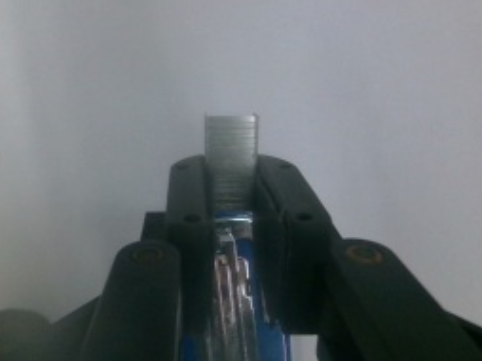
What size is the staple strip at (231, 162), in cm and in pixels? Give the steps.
True span ~ 2.3 cm
Endpoints: (231, 116), (231, 209)
Span in pixels = 209 - 116 = 93 px
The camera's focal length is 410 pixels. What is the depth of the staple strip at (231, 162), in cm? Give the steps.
Depth = focal length * true span / span in pixels = 410 * 2.3 / 93 = 10.1 cm
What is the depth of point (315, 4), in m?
0.190
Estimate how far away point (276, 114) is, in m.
0.190
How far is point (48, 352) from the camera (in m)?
0.057
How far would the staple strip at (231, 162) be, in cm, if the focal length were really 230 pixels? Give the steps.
Depth = focal length * true span / span in pixels = 230 * 2.3 / 93 = 5.7 cm
